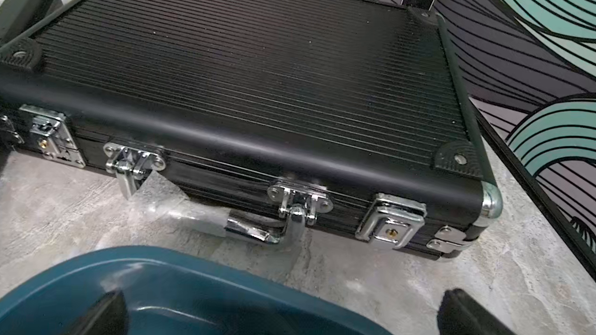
Tell me the gap between the fingertips and the black ribbed case located at x=237, y=82. Answer in cm. Digits only. 13.4
